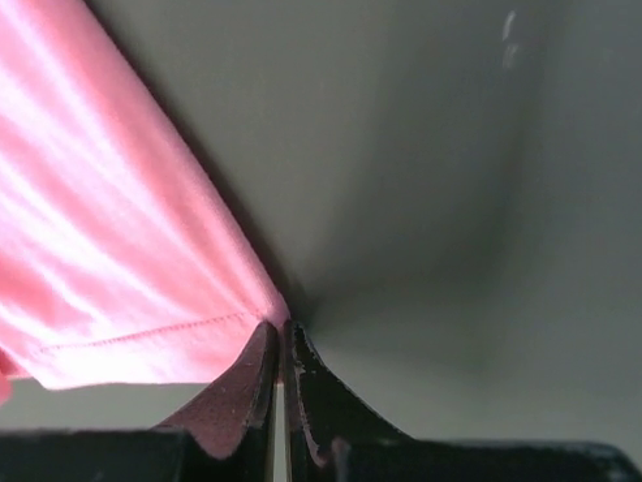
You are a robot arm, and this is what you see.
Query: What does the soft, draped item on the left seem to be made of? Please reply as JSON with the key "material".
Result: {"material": "fabric"}
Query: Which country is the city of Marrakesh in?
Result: Morocco
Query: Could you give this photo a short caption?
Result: Gripper pinching pink fabric
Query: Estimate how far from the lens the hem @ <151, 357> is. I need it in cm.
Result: Looks like 16.6cm.
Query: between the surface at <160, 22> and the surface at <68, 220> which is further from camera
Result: That would be the surface at <68, 220>.
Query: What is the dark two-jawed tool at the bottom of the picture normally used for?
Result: Gripping and holding objects
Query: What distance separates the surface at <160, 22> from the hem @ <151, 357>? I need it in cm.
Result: ~10.3cm
